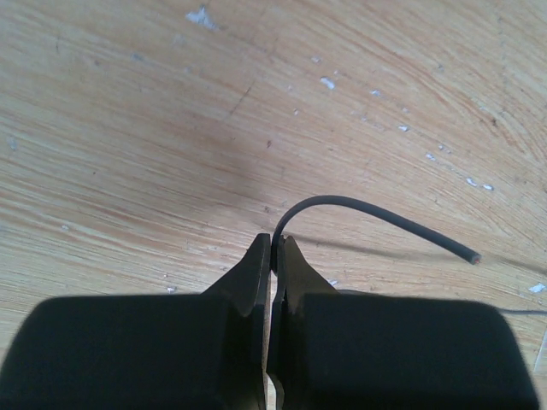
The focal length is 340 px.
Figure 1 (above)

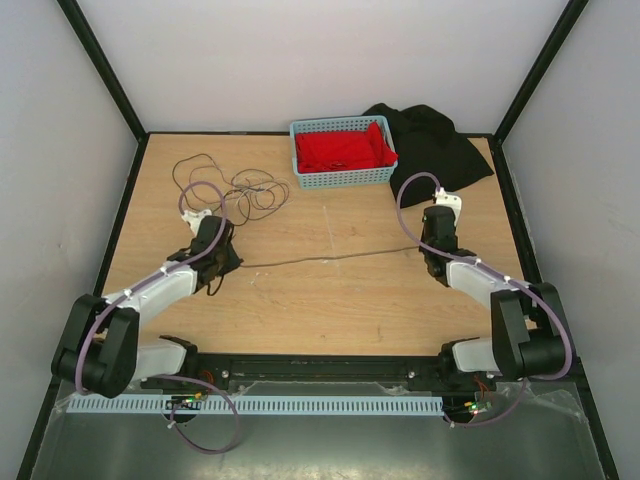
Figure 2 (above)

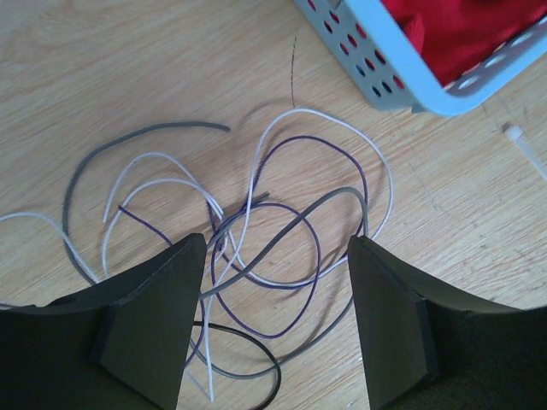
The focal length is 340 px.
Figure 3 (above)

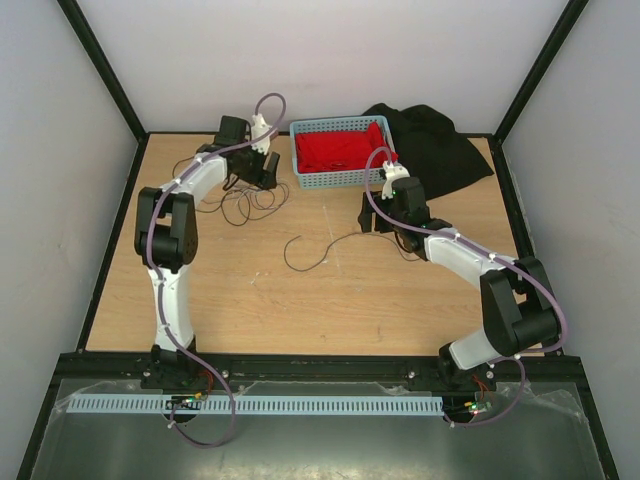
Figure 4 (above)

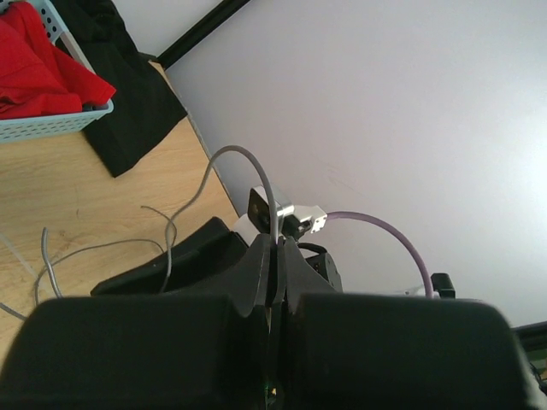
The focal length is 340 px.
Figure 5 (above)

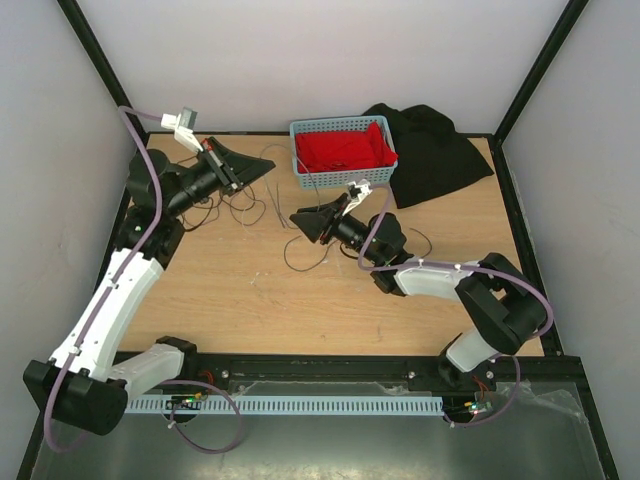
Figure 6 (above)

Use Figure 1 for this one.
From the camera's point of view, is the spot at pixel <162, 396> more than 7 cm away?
nope
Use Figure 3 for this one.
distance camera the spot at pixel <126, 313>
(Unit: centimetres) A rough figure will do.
7
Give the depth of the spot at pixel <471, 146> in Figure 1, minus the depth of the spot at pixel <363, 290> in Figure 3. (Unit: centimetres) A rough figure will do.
9
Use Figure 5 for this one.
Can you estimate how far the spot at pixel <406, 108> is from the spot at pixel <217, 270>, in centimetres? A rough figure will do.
62
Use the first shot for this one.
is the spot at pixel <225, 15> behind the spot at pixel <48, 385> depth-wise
yep
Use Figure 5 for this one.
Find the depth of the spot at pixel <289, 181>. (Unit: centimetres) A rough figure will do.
89
